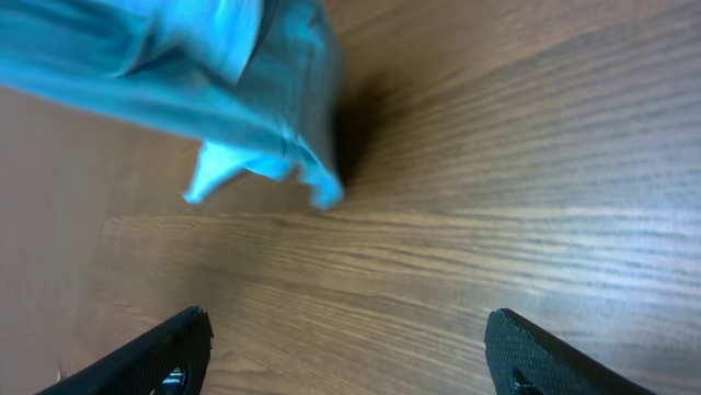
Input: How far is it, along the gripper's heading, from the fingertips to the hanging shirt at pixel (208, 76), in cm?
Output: 15.5 cm
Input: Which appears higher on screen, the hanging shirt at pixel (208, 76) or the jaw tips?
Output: the hanging shirt at pixel (208, 76)
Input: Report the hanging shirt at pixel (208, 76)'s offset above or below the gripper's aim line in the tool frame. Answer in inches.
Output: up by 1.9 in
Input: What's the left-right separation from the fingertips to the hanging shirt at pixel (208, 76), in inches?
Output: left by 3.4 in
